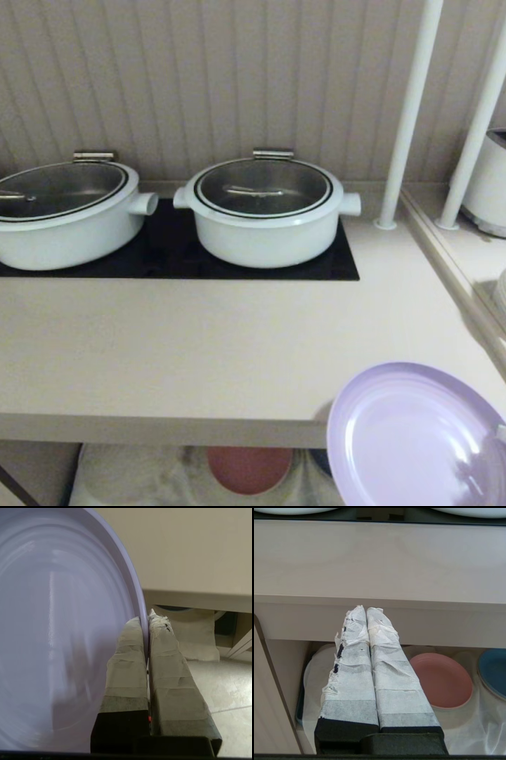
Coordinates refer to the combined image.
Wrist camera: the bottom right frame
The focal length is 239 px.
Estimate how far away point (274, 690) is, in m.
0.503
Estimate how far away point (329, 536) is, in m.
0.469
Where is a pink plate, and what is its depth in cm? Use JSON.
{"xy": [443, 681], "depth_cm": 73.0}
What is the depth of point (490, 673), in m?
0.727
